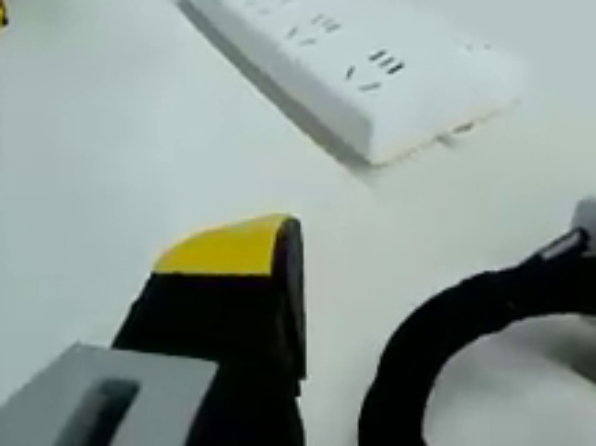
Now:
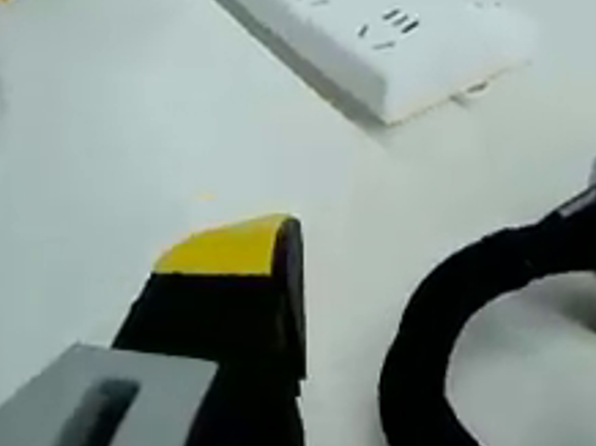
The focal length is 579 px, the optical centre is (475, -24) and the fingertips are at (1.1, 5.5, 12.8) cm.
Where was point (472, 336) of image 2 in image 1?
[451, 378]
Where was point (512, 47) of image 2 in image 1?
[501, 90]
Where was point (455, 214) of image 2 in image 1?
[439, 256]
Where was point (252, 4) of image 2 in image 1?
[243, 43]
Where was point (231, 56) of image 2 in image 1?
[222, 95]
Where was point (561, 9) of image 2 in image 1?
[552, 48]
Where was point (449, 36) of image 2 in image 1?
[436, 79]
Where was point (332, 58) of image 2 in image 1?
[320, 100]
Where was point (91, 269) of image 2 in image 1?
[79, 303]
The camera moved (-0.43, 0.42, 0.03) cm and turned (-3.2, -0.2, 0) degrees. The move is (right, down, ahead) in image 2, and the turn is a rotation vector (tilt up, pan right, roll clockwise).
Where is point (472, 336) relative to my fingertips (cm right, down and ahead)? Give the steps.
Match in image 1: (451, 378)
Lens distortion: too large to triangulate
Estimated depth ~ 13.8 cm
Right of the camera ~ -0.1 cm
Down from the camera ~ 10.0 cm
From the fingertips = (right, down, depth) - fingertips = (-0.1, 10.0, 13.8) - (1.1, 5.5, 12.8) = (-1.2, 4.5, 1.0) cm
Between the fingers? no
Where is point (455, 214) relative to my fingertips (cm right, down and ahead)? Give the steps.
Match in image 1: (439, 256)
Lens distortion: too large to triangulate
Estimated depth ~ 18.1 cm
Right of the camera ~ -0.7 cm
Down from the camera ~ 7.9 cm
From the fingertips = (right, down, depth) - fingertips = (-0.7, 7.9, 18.1) - (1.1, 5.5, 12.8) = (-1.8, 2.4, 5.3) cm
Between the fingers? no
